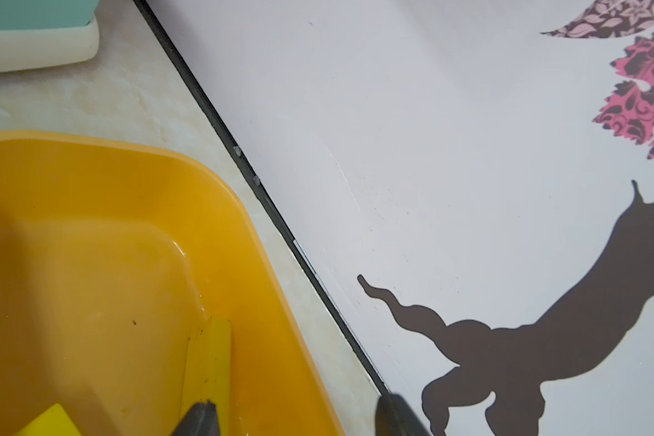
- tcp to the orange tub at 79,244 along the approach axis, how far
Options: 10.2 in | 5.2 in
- 5.2 in
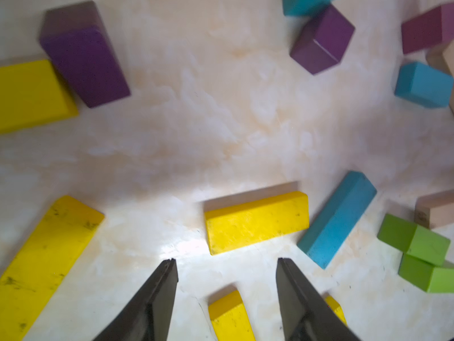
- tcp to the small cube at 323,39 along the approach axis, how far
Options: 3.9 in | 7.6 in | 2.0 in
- 3.9 in
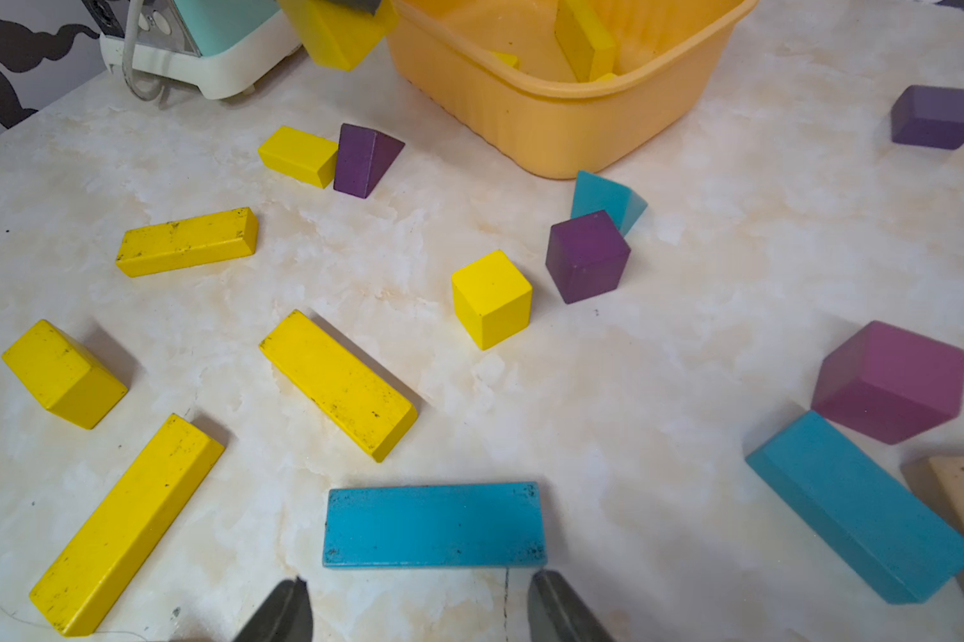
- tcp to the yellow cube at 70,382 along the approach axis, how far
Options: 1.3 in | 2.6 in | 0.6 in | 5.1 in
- 5.1 in
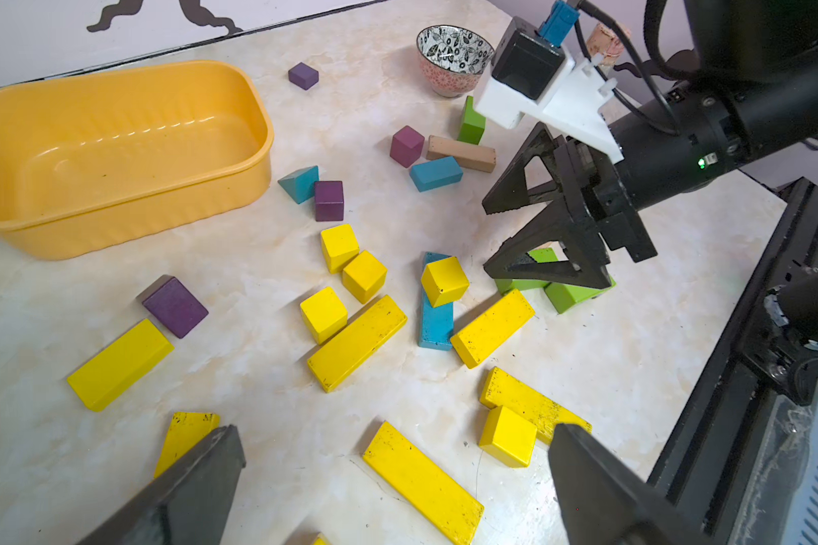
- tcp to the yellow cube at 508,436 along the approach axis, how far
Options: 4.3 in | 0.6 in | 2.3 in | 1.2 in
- 4.3 in
